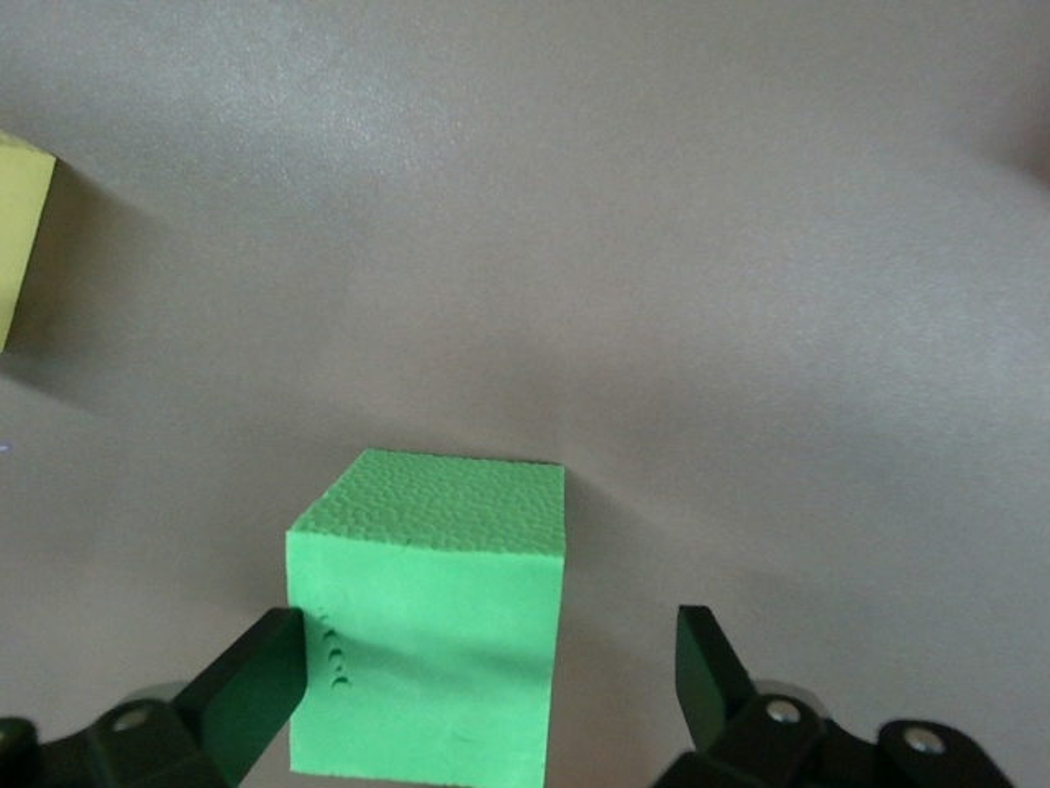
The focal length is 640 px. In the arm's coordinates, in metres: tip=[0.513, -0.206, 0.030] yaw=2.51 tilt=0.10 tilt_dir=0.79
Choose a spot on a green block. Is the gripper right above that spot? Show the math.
Green block: pixel (429, 631)
Spot straight below the gripper: (490, 641)
Error right in the picture ~ -0.011 m
Error up in the picture ~ 0.015 m
Picture right, in the arm's axes = (cos(yaw), sin(yaw)) = (cos(2.51), sin(2.51)) = (-0.807, 0.590)
Picture up, in the arm's axes = (-sin(yaw), cos(yaw)) = (-0.590, -0.807)
Move = error right * picture right + error up * picture up = -0.011 * (-0.807, 0.590) + 0.015 * (-0.590, -0.807) = (0.000, -0.019) m
Target = tip + move = (0.513, -0.206) + (0.000, -0.019) = (0.513, -0.225) m
Length of the move = sqrt(0.000**2 + (-0.019)**2) = 0.019 m
Lined up (within 0.02 m)? 0.019 < 0.02, so yes
